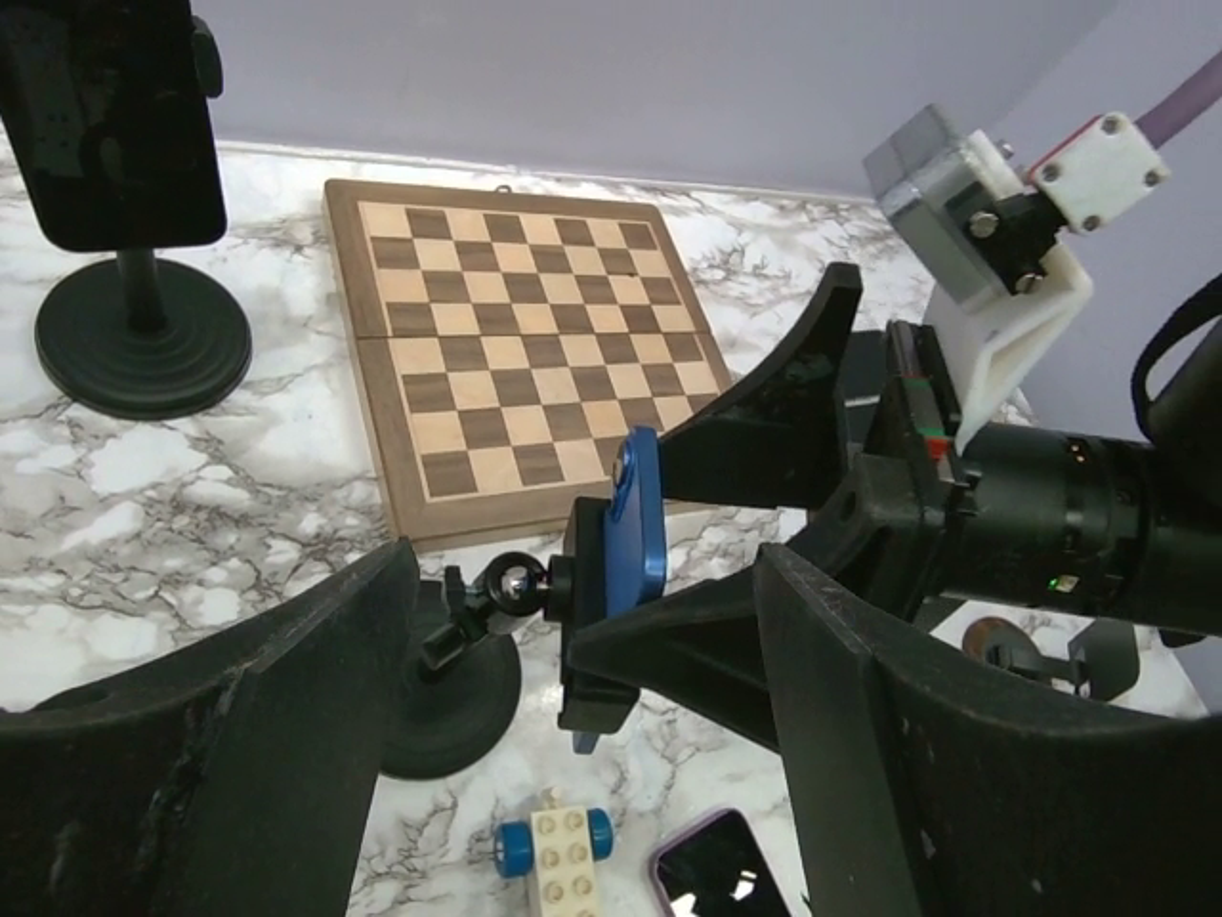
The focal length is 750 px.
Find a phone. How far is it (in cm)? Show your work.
Pixel: (644, 518)
Edge pixels: (634, 428), (634, 606)
Span in the image = 606 - 428 = 178 px
Physical span ≈ 6.1 cm
Depth = focal length × physical span / span in the image = 750 × 6.1 / 178 = 25.7 cm
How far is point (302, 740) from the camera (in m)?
0.097
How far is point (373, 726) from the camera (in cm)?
12.5
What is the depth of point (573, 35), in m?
0.575
